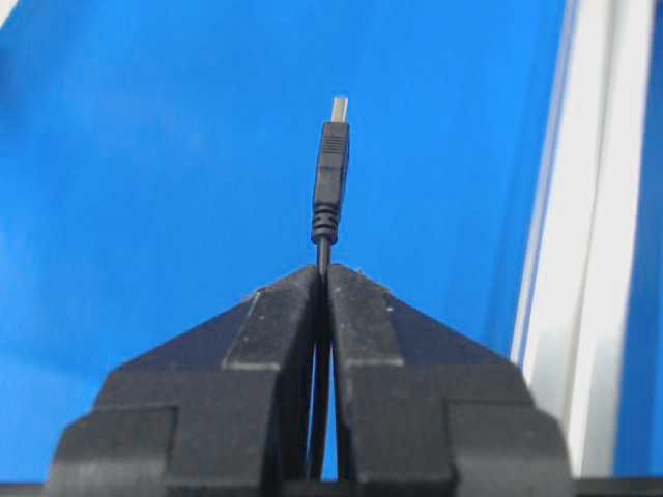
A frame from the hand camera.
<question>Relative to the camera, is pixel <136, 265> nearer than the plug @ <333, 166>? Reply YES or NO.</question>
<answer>NO</answer>
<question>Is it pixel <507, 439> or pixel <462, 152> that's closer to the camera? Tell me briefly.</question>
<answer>Pixel <507, 439>, it seems.</answer>
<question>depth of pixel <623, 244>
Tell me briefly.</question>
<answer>I'd say 22.3 cm.</answer>
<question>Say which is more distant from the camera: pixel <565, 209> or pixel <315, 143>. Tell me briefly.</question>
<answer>I'd go with pixel <315, 143>.</answer>
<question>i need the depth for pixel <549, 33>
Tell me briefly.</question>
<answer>It's 28.9 cm away.</answer>
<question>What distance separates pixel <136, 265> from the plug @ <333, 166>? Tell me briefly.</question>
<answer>I'd say 11.8 cm.</answer>
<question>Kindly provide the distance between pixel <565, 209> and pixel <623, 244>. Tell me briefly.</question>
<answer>About 2.2 cm.</answer>
